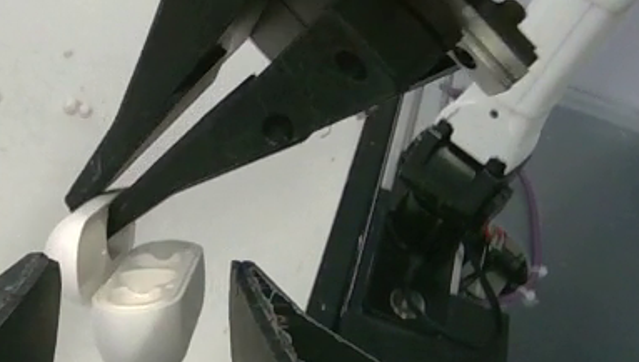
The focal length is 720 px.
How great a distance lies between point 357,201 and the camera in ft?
2.352

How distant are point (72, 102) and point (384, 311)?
359 mm

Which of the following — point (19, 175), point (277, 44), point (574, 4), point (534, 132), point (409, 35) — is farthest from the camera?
point (19, 175)

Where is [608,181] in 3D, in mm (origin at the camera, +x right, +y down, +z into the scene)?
(294, 1, 834)

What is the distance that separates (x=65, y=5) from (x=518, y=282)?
0.549 m

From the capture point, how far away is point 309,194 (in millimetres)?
708

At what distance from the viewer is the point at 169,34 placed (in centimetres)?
17.3

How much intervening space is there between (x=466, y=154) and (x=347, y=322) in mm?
170

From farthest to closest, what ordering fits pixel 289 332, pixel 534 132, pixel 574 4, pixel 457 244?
pixel 457 244
pixel 534 132
pixel 574 4
pixel 289 332

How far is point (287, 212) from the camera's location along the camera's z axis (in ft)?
2.254

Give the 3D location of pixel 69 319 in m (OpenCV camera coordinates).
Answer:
(-0.200, 0.112, 0.554)

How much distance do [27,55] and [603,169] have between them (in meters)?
0.624

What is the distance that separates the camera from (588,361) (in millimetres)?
678

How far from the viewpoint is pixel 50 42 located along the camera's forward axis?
741 mm

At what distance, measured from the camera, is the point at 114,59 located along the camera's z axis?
750 millimetres

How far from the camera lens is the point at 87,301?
7.07 inches

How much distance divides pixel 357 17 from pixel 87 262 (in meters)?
0.095

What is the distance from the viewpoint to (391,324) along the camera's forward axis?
0.634 meters

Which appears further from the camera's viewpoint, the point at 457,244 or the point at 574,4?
the point at 457,244

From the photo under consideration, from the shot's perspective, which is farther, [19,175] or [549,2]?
[19,175]

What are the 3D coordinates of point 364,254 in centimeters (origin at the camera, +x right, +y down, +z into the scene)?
(3.7, 6.6, 67.5)

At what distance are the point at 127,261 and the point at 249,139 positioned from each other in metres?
0.057

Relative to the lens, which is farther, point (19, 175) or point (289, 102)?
point (19, 175)
